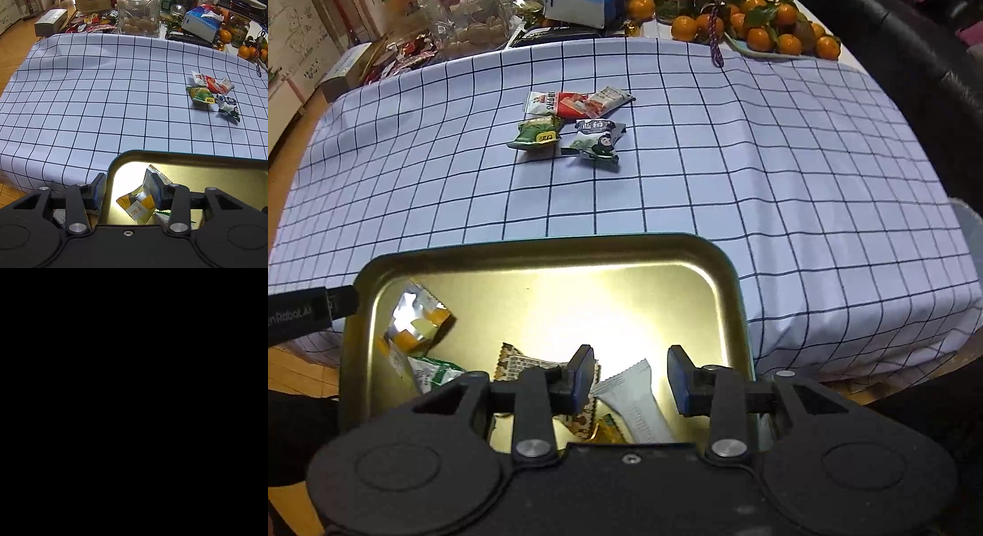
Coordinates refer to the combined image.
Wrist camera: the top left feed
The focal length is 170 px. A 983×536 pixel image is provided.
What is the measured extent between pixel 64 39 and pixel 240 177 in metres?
0.49

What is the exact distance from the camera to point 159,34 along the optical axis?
0.45 meters

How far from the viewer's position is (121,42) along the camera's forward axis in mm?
377

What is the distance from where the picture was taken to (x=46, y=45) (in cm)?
38.6

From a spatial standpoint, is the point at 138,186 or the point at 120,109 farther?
the point at 120,109

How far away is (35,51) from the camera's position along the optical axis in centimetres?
38.7

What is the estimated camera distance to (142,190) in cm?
21.8

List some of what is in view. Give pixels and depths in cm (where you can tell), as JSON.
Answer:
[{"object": "blue tissue pack", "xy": [203, 21], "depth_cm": 36.8}, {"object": "pale checked cloth", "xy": [104, 97], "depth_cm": 33.7}, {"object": "glass jar", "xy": [139, 10]}]

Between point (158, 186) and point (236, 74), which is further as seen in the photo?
point (236, 74)

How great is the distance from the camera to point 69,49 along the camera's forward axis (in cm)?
37.3

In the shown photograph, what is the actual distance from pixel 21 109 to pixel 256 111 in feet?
1.77

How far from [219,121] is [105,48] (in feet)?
1.02

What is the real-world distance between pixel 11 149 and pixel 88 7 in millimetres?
580

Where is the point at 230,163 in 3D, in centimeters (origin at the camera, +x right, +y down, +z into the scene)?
(15.2, 4.5, 23.5)

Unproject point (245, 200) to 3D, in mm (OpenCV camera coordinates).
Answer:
(179, 105, 217)

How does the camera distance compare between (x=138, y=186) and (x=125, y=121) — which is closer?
(x=138, y=186)

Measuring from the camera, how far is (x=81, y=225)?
5.9 centimetres

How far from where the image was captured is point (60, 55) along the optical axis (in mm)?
368
